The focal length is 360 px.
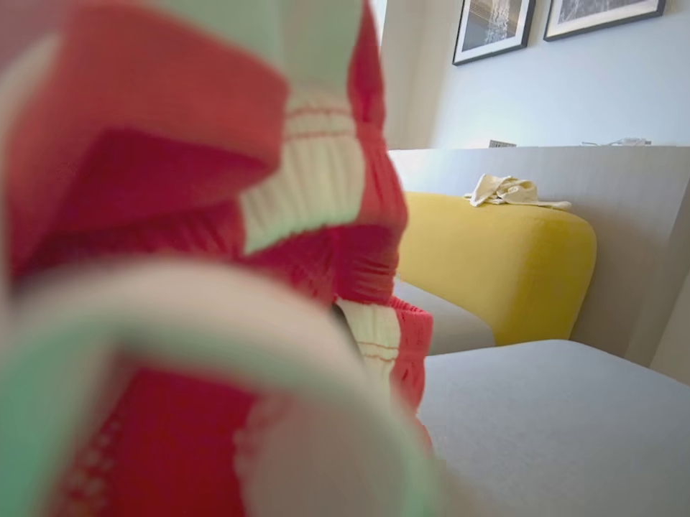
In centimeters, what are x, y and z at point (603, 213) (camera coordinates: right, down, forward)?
(69.8, -12.2, 103.6)

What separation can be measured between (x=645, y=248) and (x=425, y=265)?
55.0 centimetres

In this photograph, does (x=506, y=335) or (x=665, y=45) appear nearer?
(x=506, y=335)

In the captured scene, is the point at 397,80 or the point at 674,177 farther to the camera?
the point at 397,80

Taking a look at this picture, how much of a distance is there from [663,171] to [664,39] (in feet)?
2.517

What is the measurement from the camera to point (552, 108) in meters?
1.633

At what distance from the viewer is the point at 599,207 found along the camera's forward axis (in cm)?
104.5

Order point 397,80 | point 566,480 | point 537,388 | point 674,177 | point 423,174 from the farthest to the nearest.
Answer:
1. point 397,80
2. point 423,174
3. point 674,177
4. point 537,388
5. point 566,480

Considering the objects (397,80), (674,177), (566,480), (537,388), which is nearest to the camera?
(566,480)

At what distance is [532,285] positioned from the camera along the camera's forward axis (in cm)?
97.6

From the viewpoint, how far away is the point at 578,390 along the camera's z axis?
0.641 m

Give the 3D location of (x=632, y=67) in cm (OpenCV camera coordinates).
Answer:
(106.1, -70.8, 139.4)

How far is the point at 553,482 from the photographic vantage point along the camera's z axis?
407mm

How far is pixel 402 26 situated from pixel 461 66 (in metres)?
0.474

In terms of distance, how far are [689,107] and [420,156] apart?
0.916 metres

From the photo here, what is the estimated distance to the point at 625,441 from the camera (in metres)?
0.505

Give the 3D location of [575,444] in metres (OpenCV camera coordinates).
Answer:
(0.294, 0.238, 0.483)

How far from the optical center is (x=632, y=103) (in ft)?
4.560

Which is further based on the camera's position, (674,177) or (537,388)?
(674,177)

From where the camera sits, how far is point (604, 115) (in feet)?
4.811

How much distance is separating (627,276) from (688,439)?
0.535 meters

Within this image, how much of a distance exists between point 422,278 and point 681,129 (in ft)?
3.300

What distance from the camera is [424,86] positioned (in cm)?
222.4
